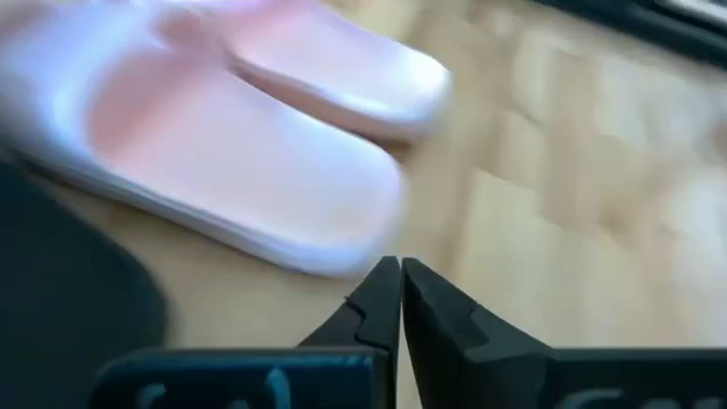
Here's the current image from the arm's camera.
Operator: closer to the fingers: the pink slide at [130, 114] or the black slide at [82, 300]
Answer in a sentence.
Robot: That's the black slide.
